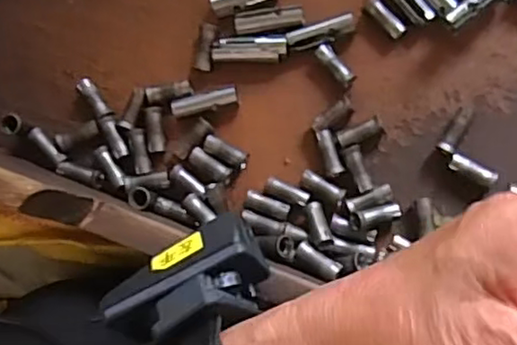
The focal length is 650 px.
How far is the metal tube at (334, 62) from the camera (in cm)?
34.6
